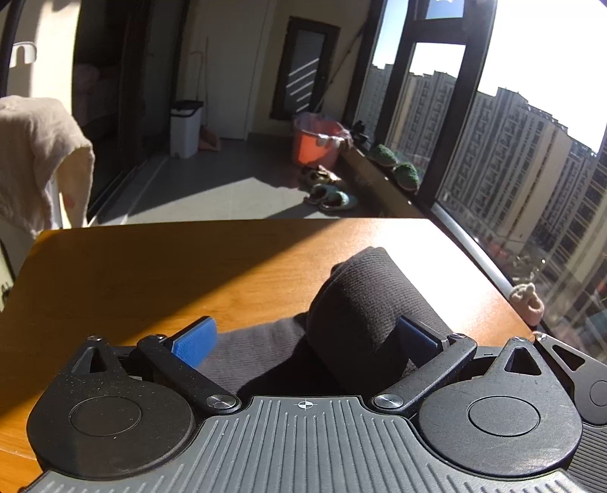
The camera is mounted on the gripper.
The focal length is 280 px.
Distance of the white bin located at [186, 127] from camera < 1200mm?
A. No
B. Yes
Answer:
A. No
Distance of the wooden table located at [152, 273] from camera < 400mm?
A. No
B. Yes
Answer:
B. Yes
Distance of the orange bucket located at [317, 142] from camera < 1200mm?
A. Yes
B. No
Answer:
B. No
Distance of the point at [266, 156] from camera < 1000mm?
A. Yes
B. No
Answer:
B. No
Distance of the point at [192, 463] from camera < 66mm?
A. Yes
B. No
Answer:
A. Yes
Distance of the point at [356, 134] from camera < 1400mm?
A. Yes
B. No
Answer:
B. No
